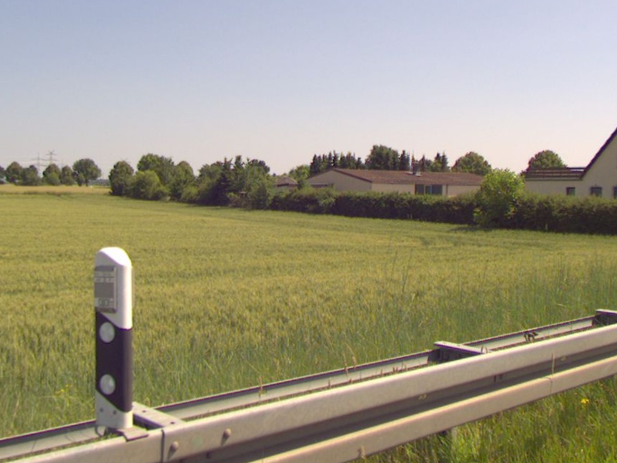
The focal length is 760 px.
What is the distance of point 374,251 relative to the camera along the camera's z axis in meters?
29.1

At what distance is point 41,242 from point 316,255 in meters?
11.0

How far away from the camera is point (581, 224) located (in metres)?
47.1

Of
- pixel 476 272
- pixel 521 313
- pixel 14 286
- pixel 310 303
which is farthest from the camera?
pixel 476 272

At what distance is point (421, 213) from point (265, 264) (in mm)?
38627

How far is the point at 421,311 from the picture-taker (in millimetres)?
13657

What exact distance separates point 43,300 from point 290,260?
40.5 ft

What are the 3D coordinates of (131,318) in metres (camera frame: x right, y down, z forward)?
(-2.65, 1.25, 11.25)

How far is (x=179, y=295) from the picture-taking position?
13.3m

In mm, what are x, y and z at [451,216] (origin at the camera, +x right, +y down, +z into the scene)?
(10345, -1090, 57142)

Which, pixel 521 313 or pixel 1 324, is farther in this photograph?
pixel 1 324

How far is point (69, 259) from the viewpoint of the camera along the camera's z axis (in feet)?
75.0

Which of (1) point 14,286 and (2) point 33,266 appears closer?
(1) point 14,286

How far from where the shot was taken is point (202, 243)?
3132 cm

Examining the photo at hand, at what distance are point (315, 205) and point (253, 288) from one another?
56180mm

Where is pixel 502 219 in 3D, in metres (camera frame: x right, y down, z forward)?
(12.82, -0.79, 52.37)

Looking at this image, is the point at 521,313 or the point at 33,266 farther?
the point at 33,266

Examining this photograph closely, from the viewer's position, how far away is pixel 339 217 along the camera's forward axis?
208 ft

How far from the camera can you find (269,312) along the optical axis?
12.4m

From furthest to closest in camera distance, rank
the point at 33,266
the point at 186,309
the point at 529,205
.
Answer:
the point at 529,205, the point at 33,266, the point at 186,309

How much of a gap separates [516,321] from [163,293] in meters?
7.74

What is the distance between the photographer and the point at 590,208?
152 ft

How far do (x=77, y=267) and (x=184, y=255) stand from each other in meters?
4.98
